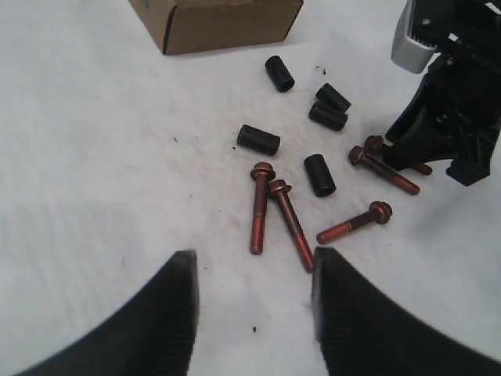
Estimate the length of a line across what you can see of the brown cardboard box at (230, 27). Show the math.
Physical size ≈ 15.5 cm
Edge pixels: (146, 27), (290, 27)
Size in the image = 290 − 146 = 144 px
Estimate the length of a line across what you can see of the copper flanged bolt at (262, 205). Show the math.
Physical size ≈ 7.2 cm
Edge pixels: (262, 162), (262, 251)
Size in the image = 251 − 162 = 89 px
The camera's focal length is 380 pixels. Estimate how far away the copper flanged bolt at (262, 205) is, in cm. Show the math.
Depth = focal length × physical size / size in the image = 380 × 7.2 / 89 = 30.7 cm
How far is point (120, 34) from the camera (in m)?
0.36
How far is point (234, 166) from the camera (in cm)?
31.7
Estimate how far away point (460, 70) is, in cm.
26.8
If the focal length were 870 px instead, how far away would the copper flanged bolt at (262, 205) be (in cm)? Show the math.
Depth = focal length × physical size / size in the image = 870 × 7.2 / 89 = 70.4 cm
